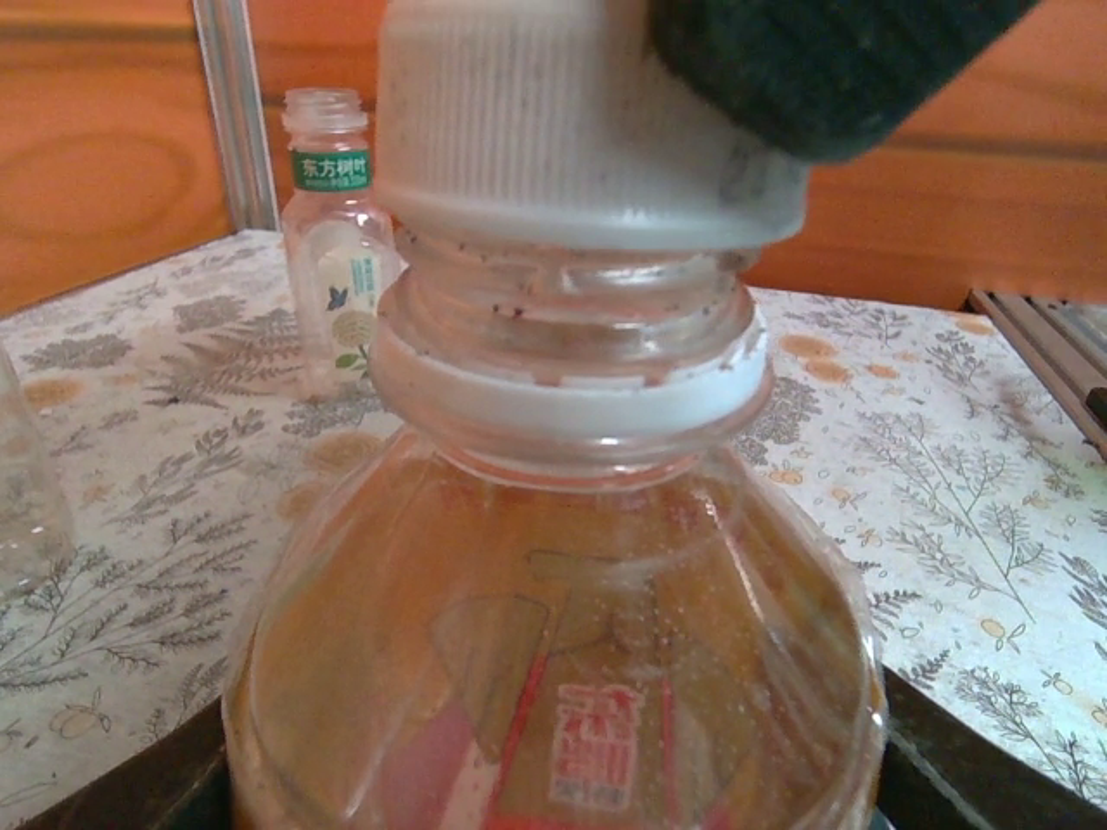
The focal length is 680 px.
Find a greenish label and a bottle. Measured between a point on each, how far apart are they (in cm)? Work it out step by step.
Greenish label: at (317, 172), depth ≈ 33.4 cm
Bottle: at (339, 249), depth ≈ 34.6 cm
Gap across the image ≈ 3.7 cm
Depth gap = 34.6 - 33.4 = 1.2 cm
Straight-line distance = √(gap across the image² + depth gap²) = √(3.7² + 1.2²) = 3.9 cm
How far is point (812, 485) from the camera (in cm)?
33.2
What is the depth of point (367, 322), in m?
0.367
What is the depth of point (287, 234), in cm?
35.3
